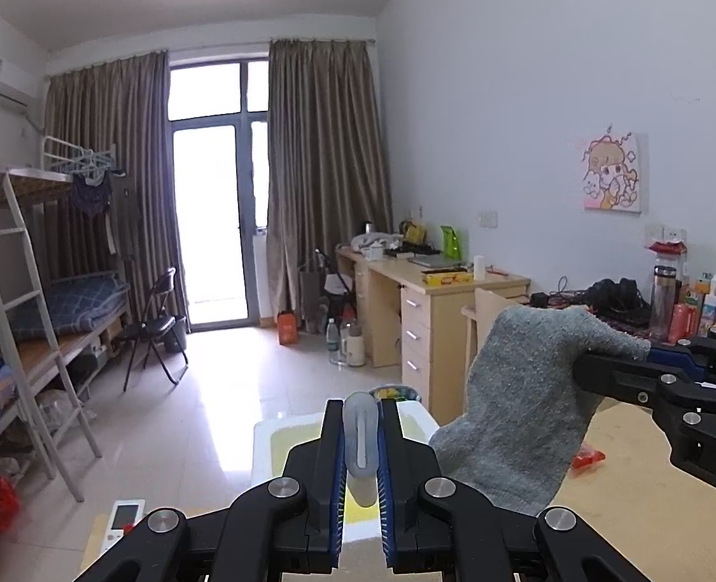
Question: Which is at a greater distance from the camera, pixel (37, 208) or pixel (633, 167)?
Answer: Probably pixel (37, 208).

Question: Which is at a greater distance from the camera, pixel (305, 120) or pixel (140, 329)?
Answer: Probably pixel (305, 120).

Question: How far into the scene is pixel (290, 288), counting from the camera?
Answer: About 3.48 meters from the camera.

Question: how far away is pixel (310, 13) from the camera in this shot
Answer: Approximately 3.13 meters.

Question: Does the gap between the lens and pixel (131, 242) exceed 1 meter?
Answer: Yes

Question: Pixel (131, 242) from pixel (140, 329), distance?
Answer: About 1.04 meters, straight-line.

